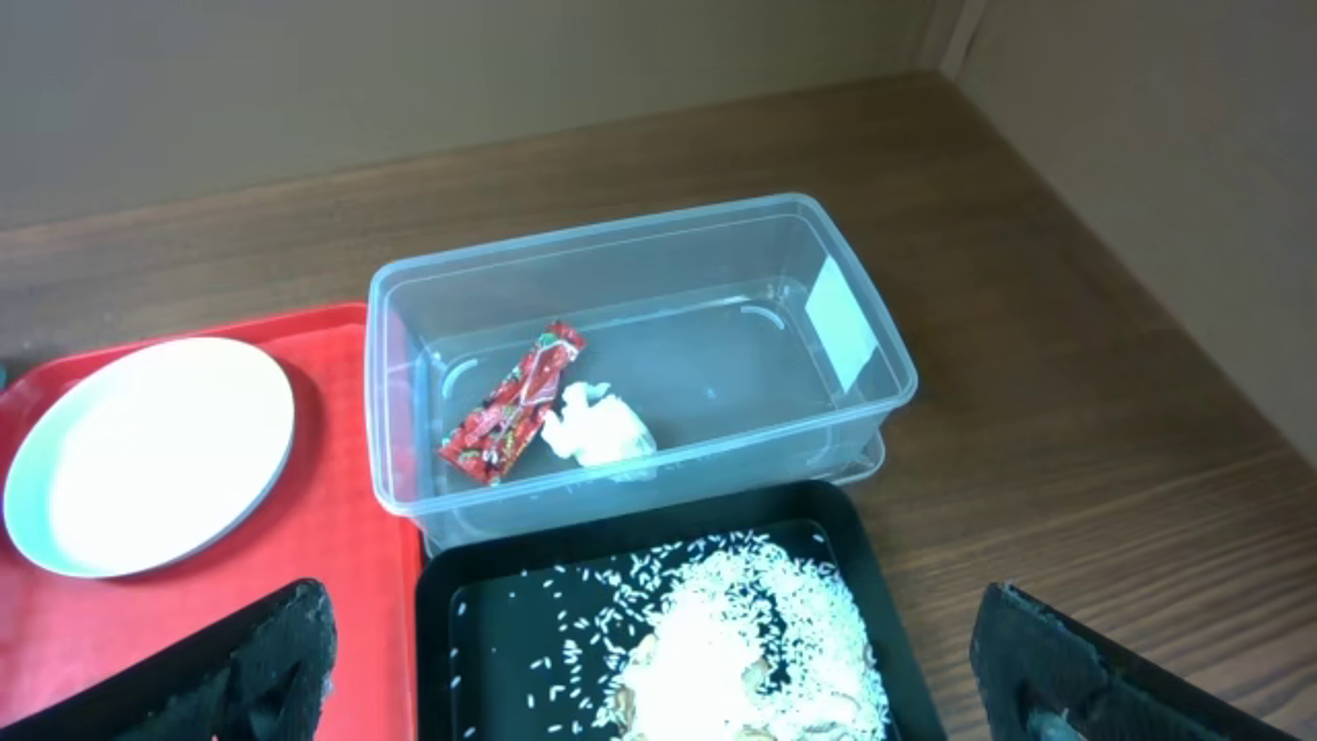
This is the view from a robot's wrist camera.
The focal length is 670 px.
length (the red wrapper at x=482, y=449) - 129 mm
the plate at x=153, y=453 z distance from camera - 470 mm
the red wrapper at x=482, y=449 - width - 45 mm
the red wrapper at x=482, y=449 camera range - 455 mm
